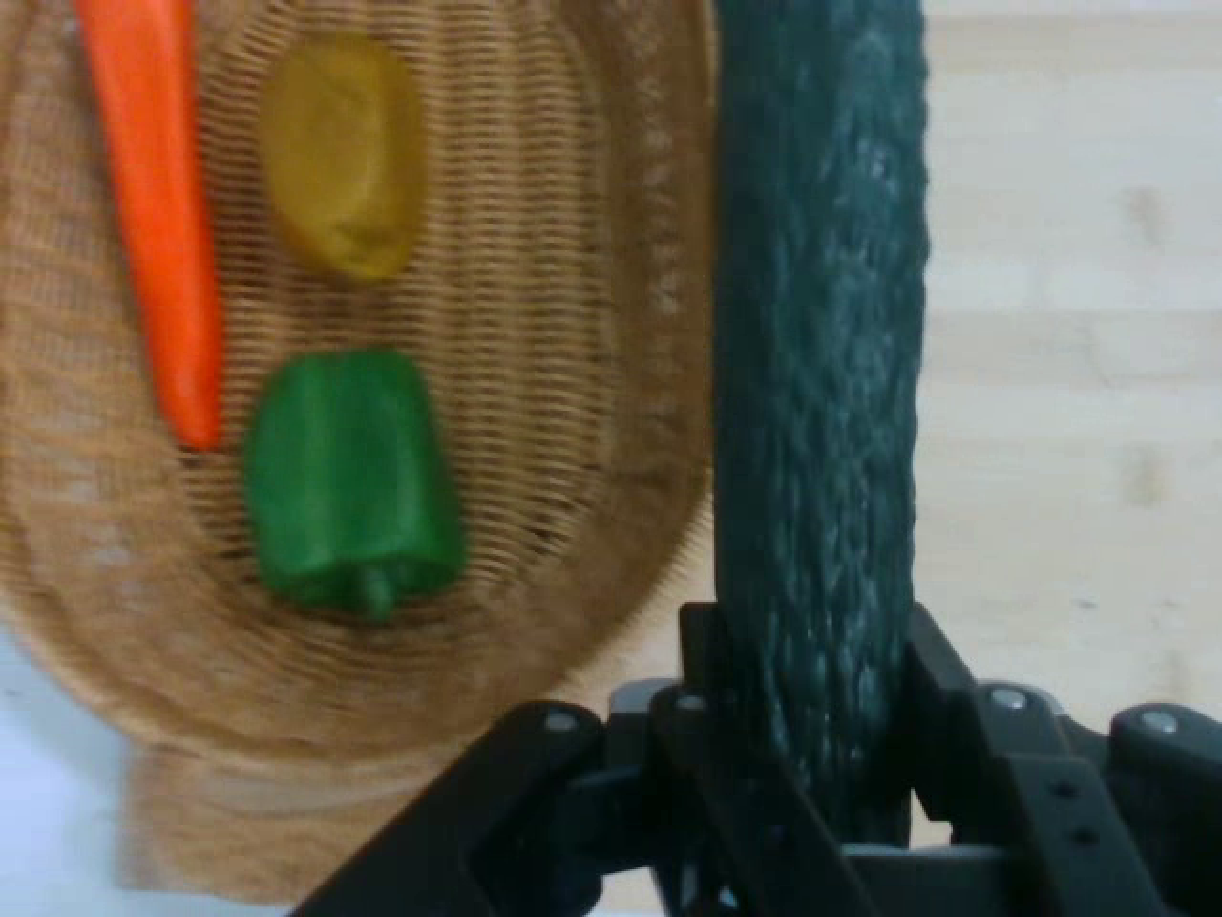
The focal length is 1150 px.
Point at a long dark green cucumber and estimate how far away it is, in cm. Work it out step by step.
Position in the image: (823, 363)
Edge pixels: (716, 421), (915, 422)
Apparent span = √((915 - 716)² + (422 - 421)²) = 199 px
True span ≈ 2.6 cm
Distance from the camera = focal length · true span / apparent span = 1150 · 2.6 / 199 = 15.0 cm
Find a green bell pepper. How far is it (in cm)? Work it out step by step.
Position in the image: (354, 482)
Edge pixels: (319, 352), (377, 621)
Apparent span = √((377 - 319)² + (621 - 352)²) = 275 px
True span ≈ 9.2 cm
Distance from the camera = focal length · true span / apparent span = 1150 · 9.2 / 275 = 38.5 cm
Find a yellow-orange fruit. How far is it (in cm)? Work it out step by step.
Position in the image: (342, 153)
Edge pixels: (262, 156), (426, 156)
Apparent span = 426 - 262 = 164 px
True span ≈ 5.7 cm
Distance from the camera = focal length · true span / apparent span = 1150 · 5.7 / 164 = 40.0 cm
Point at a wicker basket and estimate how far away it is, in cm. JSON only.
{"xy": [573, 383], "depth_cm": 42.9}
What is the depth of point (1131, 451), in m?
0.413
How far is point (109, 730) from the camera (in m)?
0.412
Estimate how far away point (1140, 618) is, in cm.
40.2
